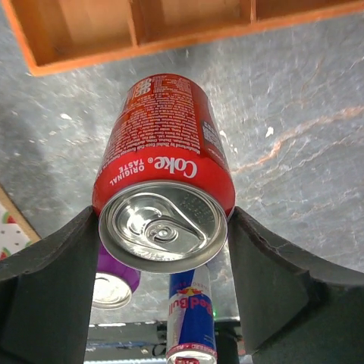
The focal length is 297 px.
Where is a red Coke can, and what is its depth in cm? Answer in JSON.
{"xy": [163, 166], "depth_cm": 11.1}
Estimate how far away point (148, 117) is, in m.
0.14
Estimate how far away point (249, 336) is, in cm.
11.0
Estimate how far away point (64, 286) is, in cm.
9.1
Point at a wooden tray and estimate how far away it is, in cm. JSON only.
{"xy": [78, 34], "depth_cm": 25.5}
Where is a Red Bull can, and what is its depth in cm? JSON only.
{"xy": [190, 311], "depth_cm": 32.1}
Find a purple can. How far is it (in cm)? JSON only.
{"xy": [112, 288], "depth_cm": 26.6}
